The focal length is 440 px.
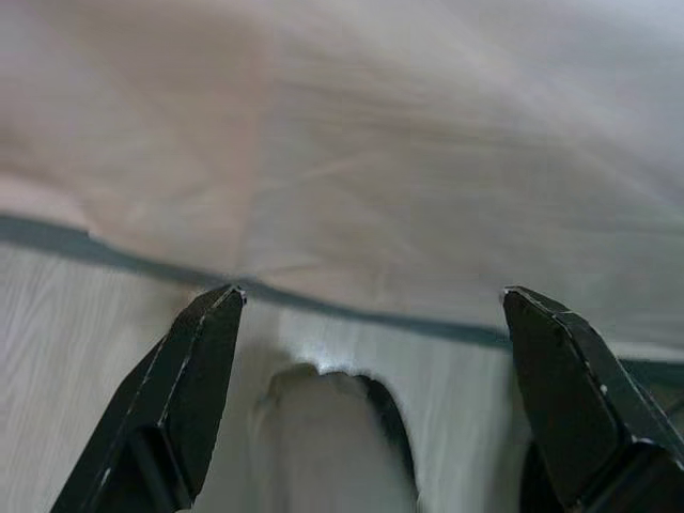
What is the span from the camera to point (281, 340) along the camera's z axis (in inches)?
21.03

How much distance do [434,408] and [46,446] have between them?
1.472 feet

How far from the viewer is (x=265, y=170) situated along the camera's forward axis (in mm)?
209

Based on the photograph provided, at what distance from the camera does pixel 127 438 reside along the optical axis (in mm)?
64

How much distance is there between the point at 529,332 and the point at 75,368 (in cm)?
52.6

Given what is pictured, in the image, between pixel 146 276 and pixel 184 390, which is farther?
pixel 146 276

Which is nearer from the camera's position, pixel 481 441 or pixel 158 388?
pixel 158 388

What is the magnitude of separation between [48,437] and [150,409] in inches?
20.47

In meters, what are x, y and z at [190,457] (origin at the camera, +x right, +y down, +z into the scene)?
(-0.027, 0.036, 0.076)

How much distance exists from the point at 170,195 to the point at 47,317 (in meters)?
0.342

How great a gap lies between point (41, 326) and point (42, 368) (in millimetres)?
46

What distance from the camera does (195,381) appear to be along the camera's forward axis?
79mm

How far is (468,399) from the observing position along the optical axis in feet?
1.882

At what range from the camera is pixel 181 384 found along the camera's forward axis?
7.3cm

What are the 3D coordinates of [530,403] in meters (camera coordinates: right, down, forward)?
(0.041, 0.032, 0.093)

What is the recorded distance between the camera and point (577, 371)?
3.04 inches

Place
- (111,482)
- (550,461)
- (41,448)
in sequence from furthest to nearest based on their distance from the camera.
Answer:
(41,448), (550,461), (111,482)

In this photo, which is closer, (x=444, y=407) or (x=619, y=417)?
(x=619, y=417)

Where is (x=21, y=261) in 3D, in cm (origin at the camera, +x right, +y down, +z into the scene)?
(-36.3, 0.7, 48.7)

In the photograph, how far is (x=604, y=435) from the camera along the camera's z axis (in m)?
0.068

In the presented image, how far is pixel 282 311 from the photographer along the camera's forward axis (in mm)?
537

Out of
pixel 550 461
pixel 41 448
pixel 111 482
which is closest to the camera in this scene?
pixel 111 482

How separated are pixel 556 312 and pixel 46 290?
1.812ft
